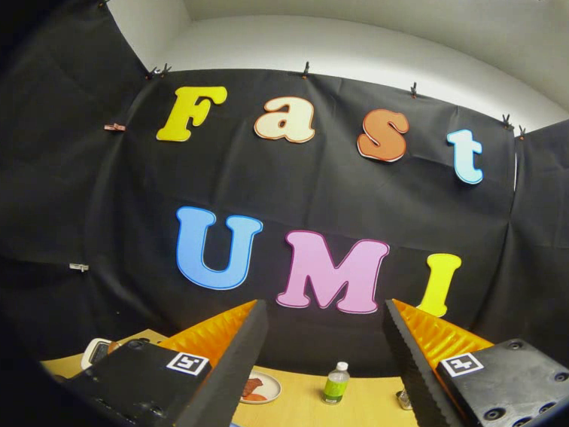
Between the bottle near (336, 383) and pixel (160, 303), the distance is 29 in.
Depth-wise, of the bottle near (336, 383) and pixel (235, 242), the nearer is the bottle near (336, 383).
Of pixel (262, 285) and pixel (418, 49), the shallower in depth is pixel (262, 285).
Pixel (237, 124) sits 37 in from the camera.
From pixel (226, 171) to pixel (237, 124) it is 9 in.
From the lens, pixel (160, 303) is about 34 in away.
The segment joining pixel (418, 49) and pixel (293, 144) has a length of 61 in.
